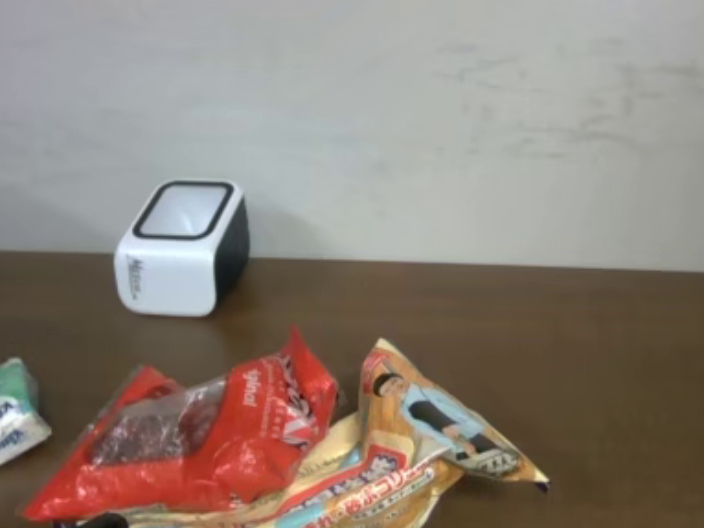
**Question:** 6 centimeters: is the scanner wider than that? Answer yes or no.
**Answer:** yes

**Question:** Compute the depth of the scanner in camera coordinates. (Unit: cm)
**Answer:** 49.7 centimeters

